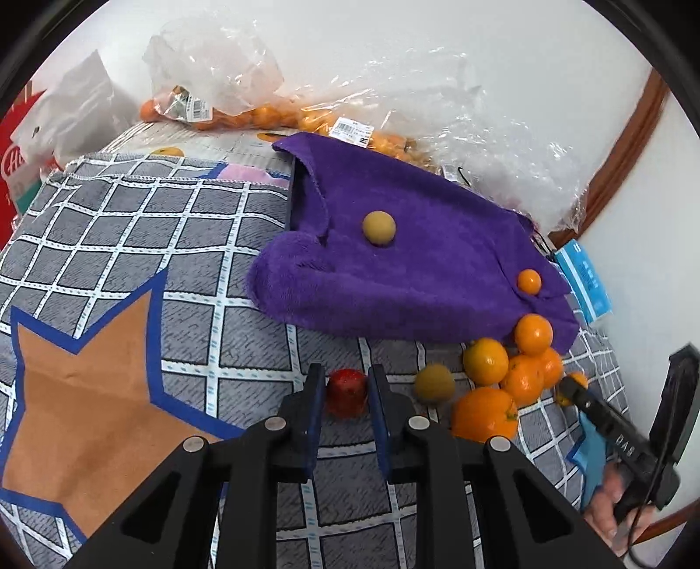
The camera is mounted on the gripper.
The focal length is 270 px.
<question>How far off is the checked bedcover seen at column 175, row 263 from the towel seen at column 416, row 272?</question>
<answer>around 17.6 centimeters</answer>
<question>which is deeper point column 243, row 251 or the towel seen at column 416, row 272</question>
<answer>the towel seen at column 416, row 272</answer>
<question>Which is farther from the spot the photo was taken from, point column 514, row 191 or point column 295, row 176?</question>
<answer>point column 514, row 191</answer>
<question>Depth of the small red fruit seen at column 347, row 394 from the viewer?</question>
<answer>around 11.1 centimeters</answer>
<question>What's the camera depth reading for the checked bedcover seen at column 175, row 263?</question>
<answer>around 13.9 centimeters</answer>
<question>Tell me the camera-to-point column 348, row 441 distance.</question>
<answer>around 11.8 centimeters</answer>
